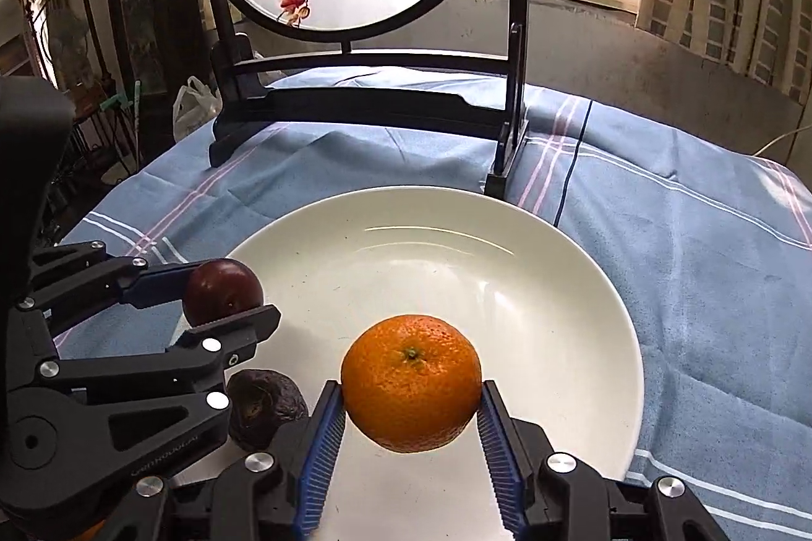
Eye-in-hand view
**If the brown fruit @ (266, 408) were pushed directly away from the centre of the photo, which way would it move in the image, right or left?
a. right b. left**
b

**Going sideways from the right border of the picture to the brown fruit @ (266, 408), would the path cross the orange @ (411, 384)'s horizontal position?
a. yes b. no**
a

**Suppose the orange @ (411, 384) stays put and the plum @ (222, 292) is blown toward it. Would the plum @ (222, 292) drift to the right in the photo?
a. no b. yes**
b

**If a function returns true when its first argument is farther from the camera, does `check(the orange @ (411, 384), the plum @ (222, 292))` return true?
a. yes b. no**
b

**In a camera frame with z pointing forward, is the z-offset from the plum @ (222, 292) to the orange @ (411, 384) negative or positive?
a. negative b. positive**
a

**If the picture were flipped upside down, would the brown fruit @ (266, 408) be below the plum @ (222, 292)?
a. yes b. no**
b

